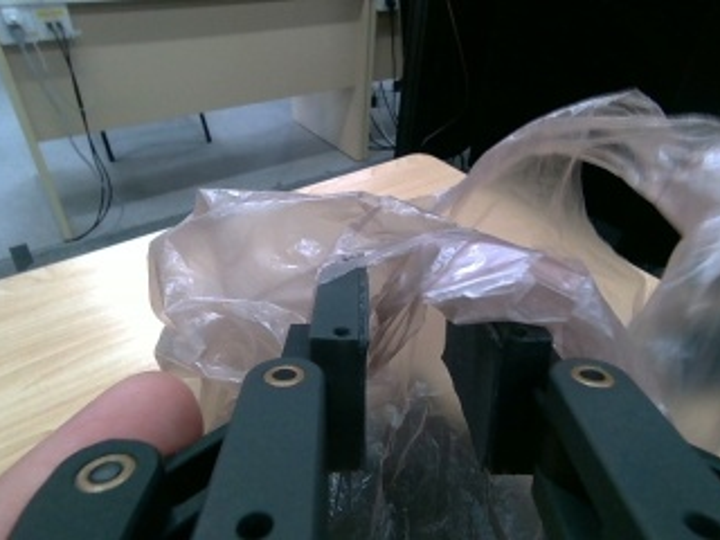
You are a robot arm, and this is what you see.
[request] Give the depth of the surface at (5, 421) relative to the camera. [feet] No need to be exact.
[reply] 1 ft.
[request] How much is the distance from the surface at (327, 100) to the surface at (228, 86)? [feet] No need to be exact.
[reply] 2 ft.
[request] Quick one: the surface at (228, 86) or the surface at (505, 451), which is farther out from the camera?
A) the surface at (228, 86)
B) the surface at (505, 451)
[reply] A) the surface at (228, 86)
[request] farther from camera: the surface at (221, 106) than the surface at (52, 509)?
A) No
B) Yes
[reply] B) Yes
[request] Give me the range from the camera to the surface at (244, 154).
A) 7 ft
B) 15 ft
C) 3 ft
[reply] A) 7 ft
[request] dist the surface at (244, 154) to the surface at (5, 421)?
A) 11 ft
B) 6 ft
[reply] B) 6 ft
